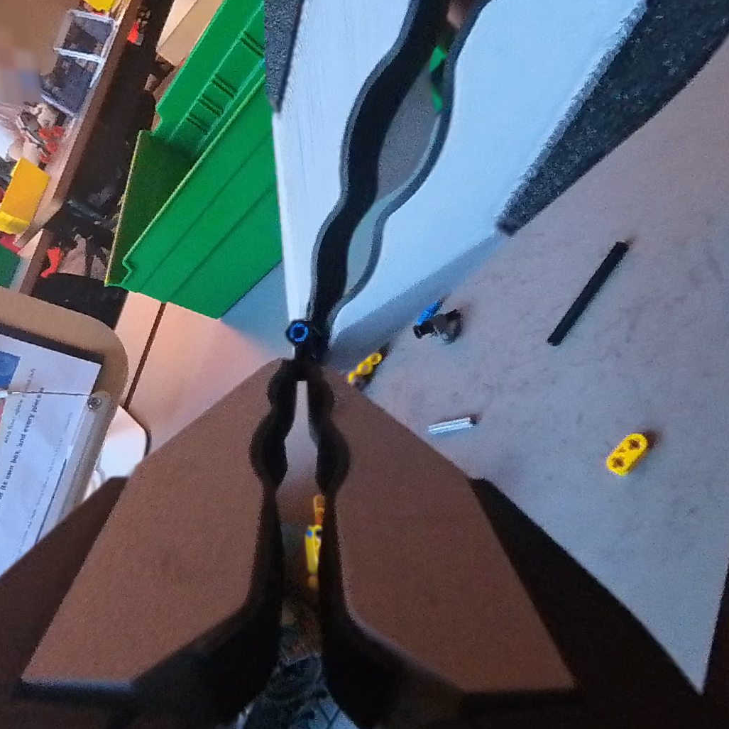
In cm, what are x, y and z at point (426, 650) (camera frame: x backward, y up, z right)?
(-6.6, -3.4, 0.7)

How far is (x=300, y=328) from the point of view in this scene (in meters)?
0.14

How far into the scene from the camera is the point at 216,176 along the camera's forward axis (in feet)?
1.29

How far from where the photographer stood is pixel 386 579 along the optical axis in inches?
2.95

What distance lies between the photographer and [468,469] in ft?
0.84

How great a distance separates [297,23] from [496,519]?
107 mm

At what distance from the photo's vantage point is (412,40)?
121 mm

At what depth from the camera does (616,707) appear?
62 millimetres

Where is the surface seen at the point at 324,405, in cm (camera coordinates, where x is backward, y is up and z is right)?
(-11.6, -0.9, -0.9)

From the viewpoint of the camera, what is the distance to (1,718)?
0.05 meters

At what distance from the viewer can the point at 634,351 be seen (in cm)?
22.6

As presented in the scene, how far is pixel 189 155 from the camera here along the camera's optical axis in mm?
600

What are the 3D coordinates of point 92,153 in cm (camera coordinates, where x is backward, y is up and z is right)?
(-182.5, 66.3, -87.9)
